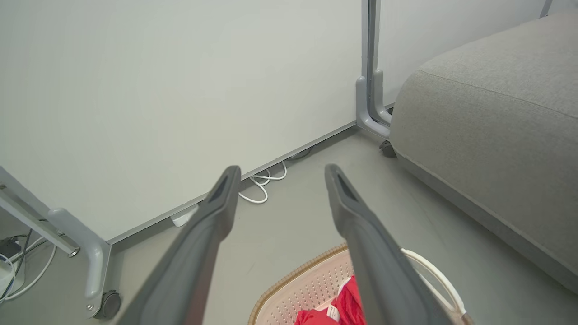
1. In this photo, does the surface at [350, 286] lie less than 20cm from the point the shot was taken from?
no
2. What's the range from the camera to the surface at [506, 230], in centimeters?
roughly 41.0cm
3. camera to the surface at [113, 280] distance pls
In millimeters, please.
roughly 616mm
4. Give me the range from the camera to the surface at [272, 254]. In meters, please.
roughly 0.585m
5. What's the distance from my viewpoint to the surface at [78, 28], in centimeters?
roughly 39.3cm
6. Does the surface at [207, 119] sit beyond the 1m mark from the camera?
no
